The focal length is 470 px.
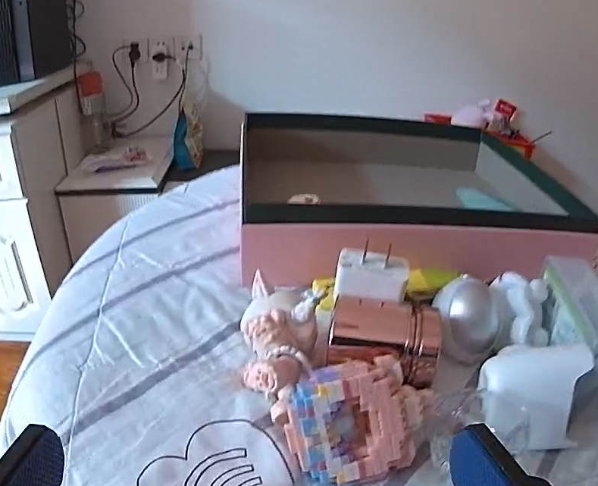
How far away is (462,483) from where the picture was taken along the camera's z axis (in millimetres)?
97

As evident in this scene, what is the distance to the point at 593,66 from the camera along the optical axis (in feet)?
4.692

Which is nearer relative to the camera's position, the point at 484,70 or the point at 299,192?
the point at 299,192

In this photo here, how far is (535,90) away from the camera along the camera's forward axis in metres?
1.478

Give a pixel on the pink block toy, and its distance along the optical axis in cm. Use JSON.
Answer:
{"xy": [351, 427], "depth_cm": 17.8}

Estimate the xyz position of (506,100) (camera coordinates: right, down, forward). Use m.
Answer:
(0.740, -0.516, 1.495)

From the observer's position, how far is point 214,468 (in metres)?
0.181

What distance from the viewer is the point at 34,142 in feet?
3.334

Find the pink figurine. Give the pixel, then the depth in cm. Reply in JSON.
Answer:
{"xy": [279, 337], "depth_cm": 21.5}

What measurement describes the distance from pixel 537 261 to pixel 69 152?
4.161 feet

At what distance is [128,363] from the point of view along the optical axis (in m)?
0.233

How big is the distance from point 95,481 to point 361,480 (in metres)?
0.115

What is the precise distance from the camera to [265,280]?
30.7cm

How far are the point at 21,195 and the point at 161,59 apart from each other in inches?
24.70

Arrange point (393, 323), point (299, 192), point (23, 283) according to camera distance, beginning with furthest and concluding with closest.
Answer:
point (23, 283) → point (299, 192) → point (393, 323)

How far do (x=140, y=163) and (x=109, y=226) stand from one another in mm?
195

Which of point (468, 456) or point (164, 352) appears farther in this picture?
point (164, 352)

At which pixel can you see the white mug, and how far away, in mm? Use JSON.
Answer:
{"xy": [536, 392], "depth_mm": 186}

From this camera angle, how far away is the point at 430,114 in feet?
4.955

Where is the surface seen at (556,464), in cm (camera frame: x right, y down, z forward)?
(13.2, 10.4, 18.8)
